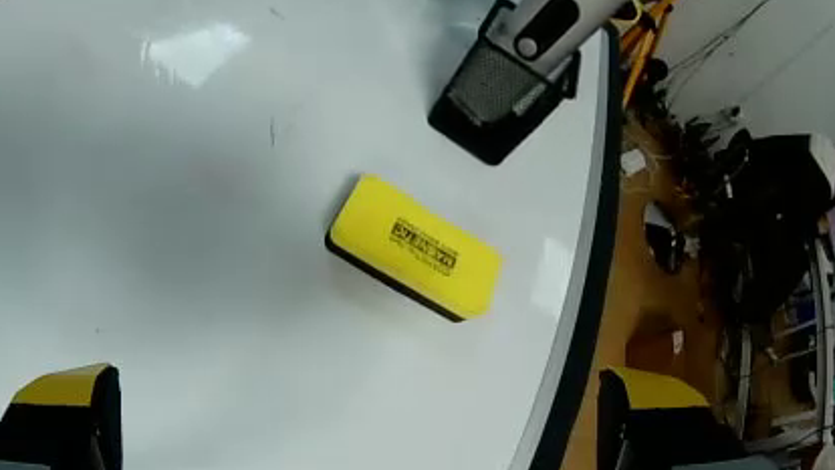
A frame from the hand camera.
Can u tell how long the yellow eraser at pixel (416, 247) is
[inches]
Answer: ~4.6 in.
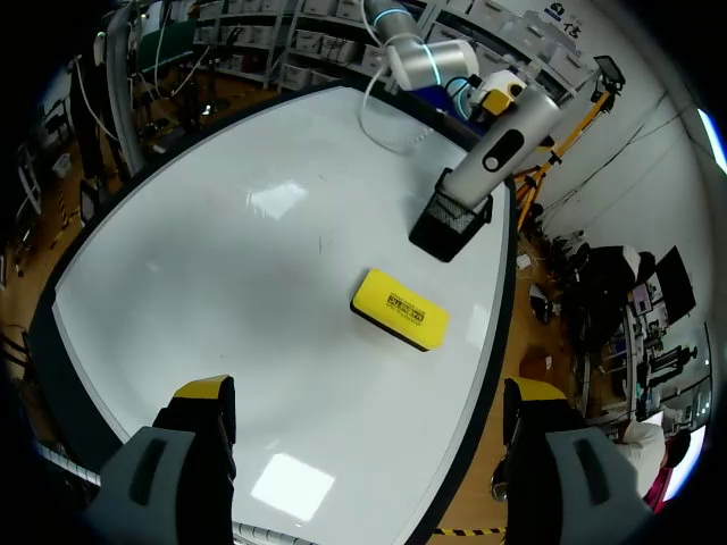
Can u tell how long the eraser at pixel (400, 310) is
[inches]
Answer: ~4.7 in.
